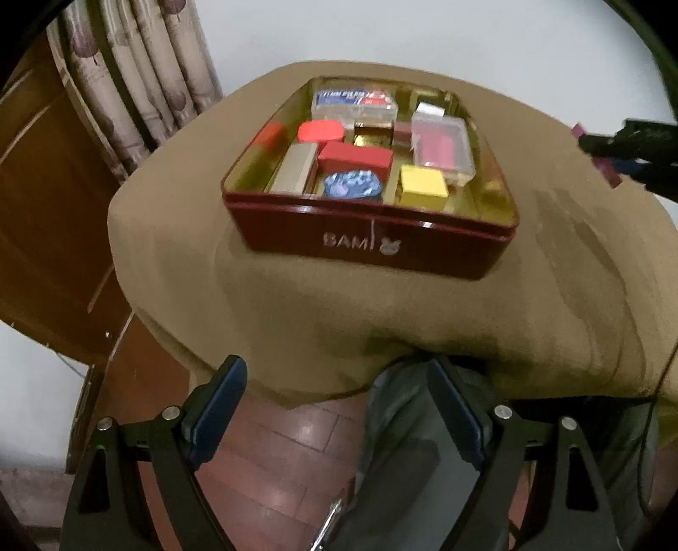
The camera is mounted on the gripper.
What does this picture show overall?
A dark red, open container holding small colourful boxes and other items sits on a cloth-covered table, with black gripper parts in the foreground.
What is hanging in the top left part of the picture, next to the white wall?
It is a patterned curtain.
At what distance from the camera does the brown tablecloth seen at [339, 305] appear?
16.3cm
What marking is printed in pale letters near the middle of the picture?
BAMI, beside a small logo
